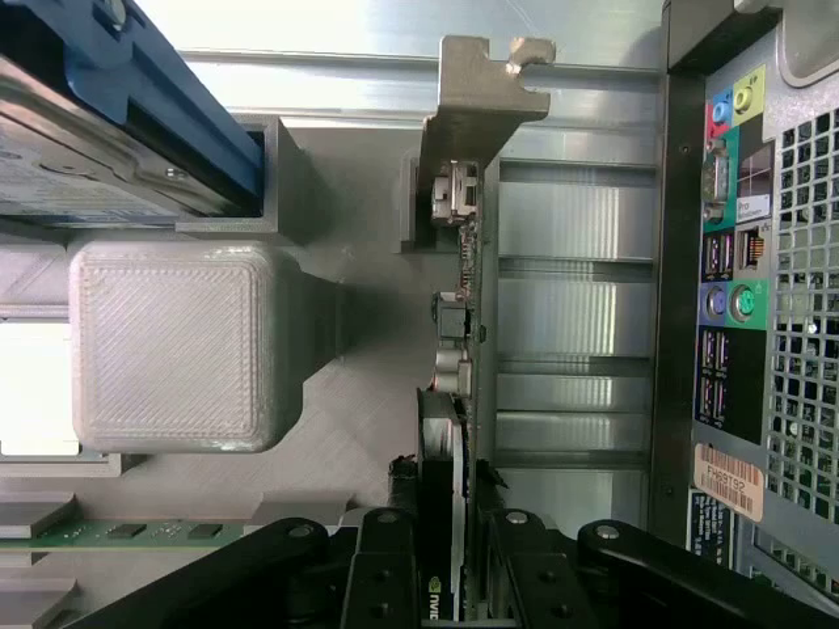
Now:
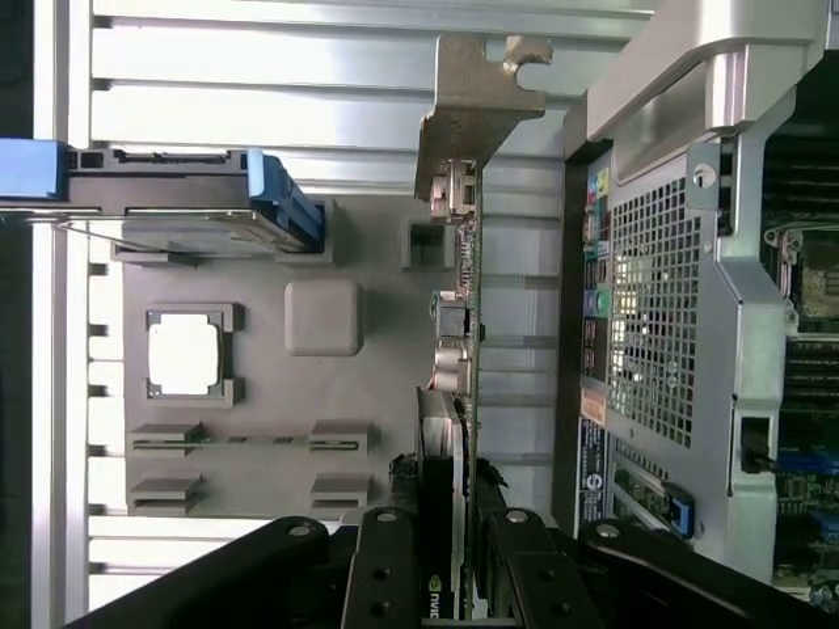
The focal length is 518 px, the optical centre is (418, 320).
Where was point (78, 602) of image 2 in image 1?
out of view
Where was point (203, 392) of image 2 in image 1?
[72, 451]
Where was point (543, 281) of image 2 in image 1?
[626, 269]
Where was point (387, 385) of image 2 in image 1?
[376, 437]
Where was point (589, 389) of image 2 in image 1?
[714, 449]
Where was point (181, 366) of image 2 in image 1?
[31, 408]
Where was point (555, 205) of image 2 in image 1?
[648, 146]
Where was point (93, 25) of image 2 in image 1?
out of view
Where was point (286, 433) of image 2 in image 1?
[214, 514]
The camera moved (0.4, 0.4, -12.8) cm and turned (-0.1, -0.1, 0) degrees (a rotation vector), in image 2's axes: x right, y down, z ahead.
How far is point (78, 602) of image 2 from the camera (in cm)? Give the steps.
Match in image 1: out of view, so can't triangulate
Depth by eye ≈ 34.5 cm
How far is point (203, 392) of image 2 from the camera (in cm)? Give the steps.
Match in image 1: (72, 451)
Lens distortion: small
Corrected for the turn = (72, 451) rotated by (0.1, 0.1, 0) degrees = (73, 450)
Disparity in x = 73 - 203 = -130 px
Pixels from centre = 73 - 418 = -345 px
Depth = (focal length × move right - pixels from centre × move ahead) / disparity = (518 × 0.4 - (-345) × (-12.8)) / (-130) = (207.2 - 4416) / (-130) = -4208.8 / (-130) = 32.4 cm
